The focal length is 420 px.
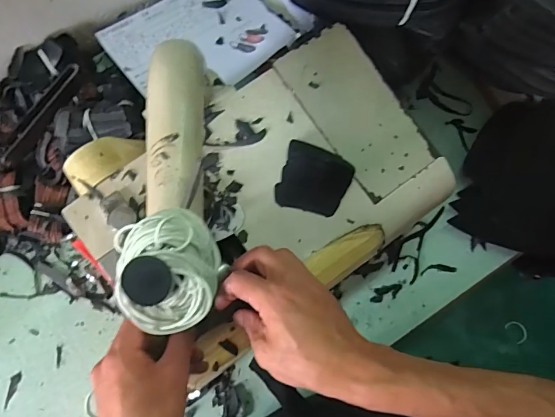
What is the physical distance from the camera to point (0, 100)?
0.51 m

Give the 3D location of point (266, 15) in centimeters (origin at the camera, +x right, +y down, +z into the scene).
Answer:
(-1.4, -25.5, 56.8)

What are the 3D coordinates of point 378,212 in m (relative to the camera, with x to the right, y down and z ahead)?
(0.102, 0.005, 0.426)

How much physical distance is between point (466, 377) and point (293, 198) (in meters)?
0.21

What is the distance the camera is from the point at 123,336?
0.33 metres

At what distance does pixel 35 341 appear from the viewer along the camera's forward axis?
506 millimetres

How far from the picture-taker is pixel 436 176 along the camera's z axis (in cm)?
43.4

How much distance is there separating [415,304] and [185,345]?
335 millimetres

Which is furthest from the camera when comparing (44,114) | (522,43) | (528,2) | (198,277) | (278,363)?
(44,114)

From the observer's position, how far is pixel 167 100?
30.4 centimetres

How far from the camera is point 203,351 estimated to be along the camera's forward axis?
0.39 metres

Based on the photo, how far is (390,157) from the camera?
43.4 centimetres

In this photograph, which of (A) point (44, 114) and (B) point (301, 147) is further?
(A) point (44, 114)

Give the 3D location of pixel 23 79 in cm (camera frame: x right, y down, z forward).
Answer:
(-30.3, -15.3, 50.2)

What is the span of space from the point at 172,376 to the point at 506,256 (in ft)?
1.57

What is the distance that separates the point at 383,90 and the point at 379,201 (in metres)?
0.12

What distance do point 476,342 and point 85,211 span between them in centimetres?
128.2

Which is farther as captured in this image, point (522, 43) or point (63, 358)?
point (63, 358)

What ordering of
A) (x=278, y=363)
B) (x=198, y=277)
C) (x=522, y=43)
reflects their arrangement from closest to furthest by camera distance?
(x=198, y=277) → (x=278, y=363) → (x=522, y=43)

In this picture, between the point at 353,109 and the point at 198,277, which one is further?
the point at 353,109

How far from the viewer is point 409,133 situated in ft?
1.44

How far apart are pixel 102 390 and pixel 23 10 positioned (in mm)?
380

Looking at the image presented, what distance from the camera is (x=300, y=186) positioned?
41.6 centimetres
